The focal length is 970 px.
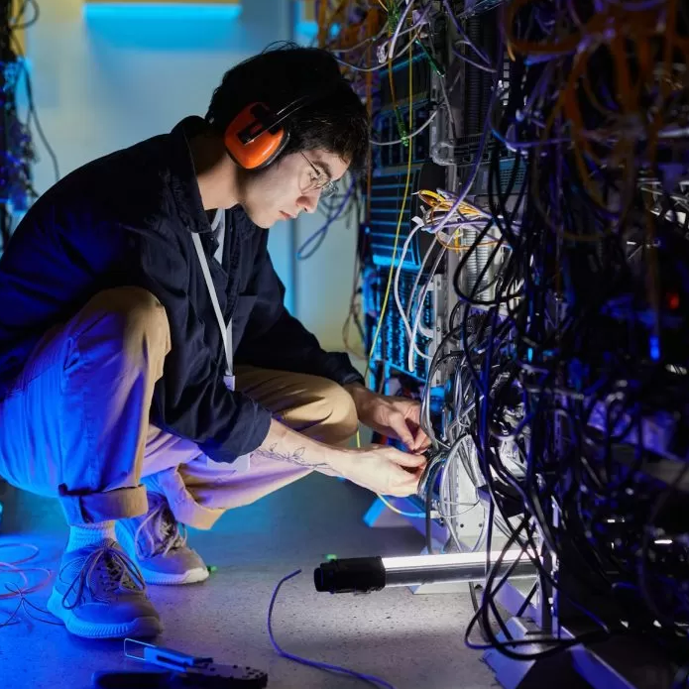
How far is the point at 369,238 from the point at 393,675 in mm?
1209

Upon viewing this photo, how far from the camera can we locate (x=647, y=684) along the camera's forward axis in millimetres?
1282

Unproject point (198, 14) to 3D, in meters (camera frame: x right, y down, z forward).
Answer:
(-0.55, -1.25, 3.66)

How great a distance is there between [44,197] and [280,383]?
631 millimetres

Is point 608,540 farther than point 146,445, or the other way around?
point 146,445

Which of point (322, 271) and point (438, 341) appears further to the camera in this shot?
point (322, 271)

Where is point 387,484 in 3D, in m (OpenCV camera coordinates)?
(0.08, 0.26, 1.79)

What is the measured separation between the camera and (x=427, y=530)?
1831 mm

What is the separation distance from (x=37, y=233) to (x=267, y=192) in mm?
427

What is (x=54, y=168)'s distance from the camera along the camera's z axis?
3.66 m

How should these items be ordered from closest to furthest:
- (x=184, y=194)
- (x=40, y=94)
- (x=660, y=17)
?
1. (x=660, y=17)
2. (x=184, y=194)
3. (x=40, y=94)

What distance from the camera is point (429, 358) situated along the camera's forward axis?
76.7 inches

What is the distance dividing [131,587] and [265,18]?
263 centimetres

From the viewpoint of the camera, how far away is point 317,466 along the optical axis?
1.85 metres

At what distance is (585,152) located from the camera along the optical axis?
1.17 metres

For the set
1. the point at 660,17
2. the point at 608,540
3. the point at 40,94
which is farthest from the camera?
the point at 40,94

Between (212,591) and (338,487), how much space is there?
0.80 metres

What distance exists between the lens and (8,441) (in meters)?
1.82

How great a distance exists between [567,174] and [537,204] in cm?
8

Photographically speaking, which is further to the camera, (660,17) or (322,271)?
(322,271)

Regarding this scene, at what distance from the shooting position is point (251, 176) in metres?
1.79

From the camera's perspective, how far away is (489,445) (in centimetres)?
145

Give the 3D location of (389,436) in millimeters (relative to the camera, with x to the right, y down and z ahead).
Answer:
(98, 202, 2137)
